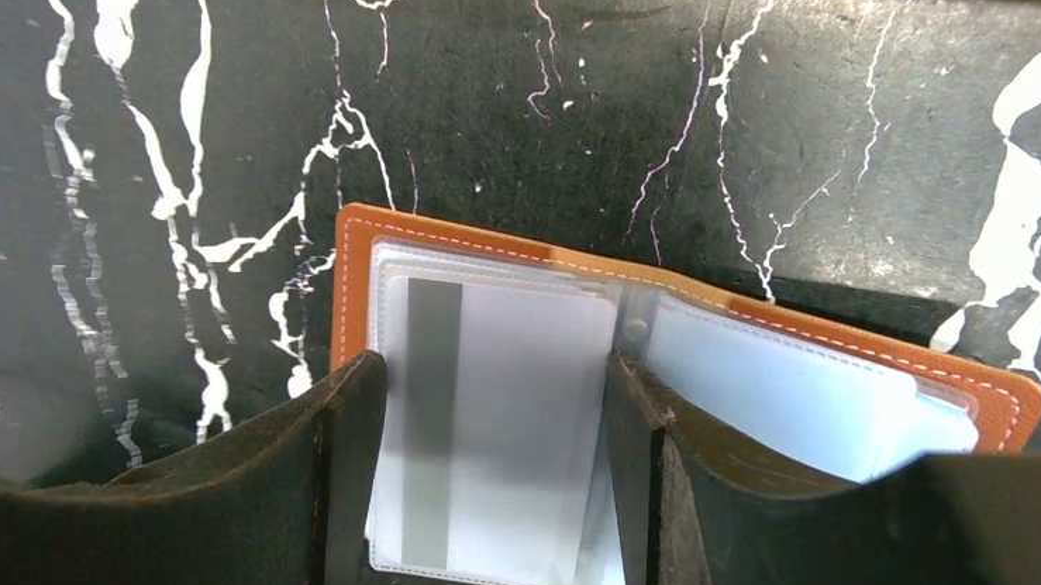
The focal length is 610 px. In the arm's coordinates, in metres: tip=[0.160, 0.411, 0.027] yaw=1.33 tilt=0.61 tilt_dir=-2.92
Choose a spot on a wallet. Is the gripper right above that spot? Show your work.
Wallet: at (493, 315)
Spot straight below the gripper: (494, 366)
Error right in the picture ≈ 0.000 m
Error up in the picture ≈ 0.013 m
Picture right, in the arm's axes = (cos(yaw), sin(yaw)) = (cos(1.33), sin(1.33)) = (0.238, 0.971)
Picture up, in the arm's axes = (-sin(yaw), cos(yaw)) = (-0.971, 0.238)
Move = error right × picture right + error up × picture up = 0.000 × (0.238, 0.971) + 0.013 × (-0.971, 0.238) = (-0.013, 0.003) m
New position = tip + move = (0.160, 0.411) + (-0.013, 0.003) = (0.147, 0.414) m
Length of the move = √((-0.013)² + 0.003²) = 0.013 m
Lined up (within 0.02 m)? 0.013 < 0.02, so yes
